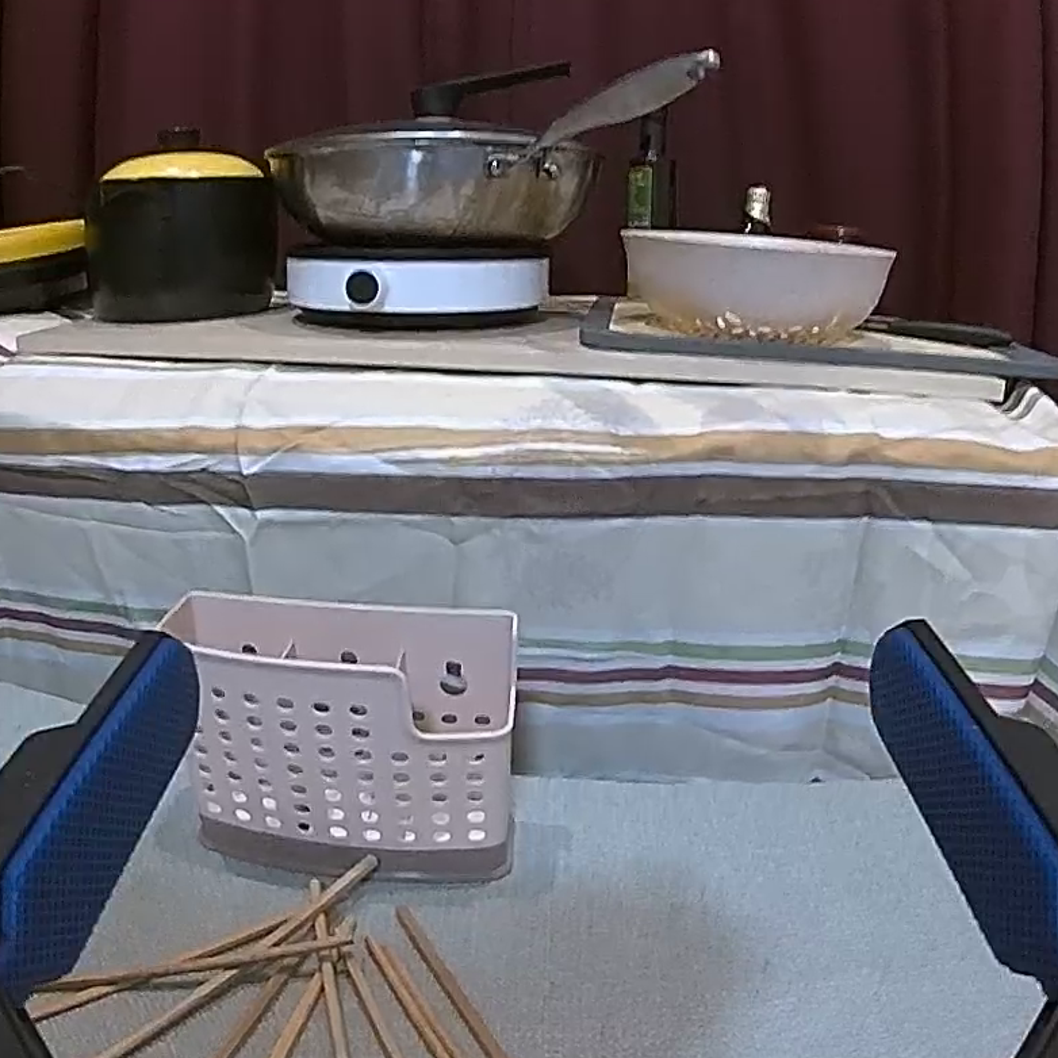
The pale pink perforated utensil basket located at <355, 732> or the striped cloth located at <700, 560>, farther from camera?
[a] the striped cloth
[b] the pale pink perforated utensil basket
[a]
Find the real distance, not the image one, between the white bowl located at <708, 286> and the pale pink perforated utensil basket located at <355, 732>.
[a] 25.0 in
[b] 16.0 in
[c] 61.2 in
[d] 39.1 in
[b]
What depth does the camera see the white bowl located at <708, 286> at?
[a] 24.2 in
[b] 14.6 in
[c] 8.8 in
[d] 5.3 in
[a]
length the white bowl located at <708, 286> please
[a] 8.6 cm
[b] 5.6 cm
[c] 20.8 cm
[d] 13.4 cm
[c]
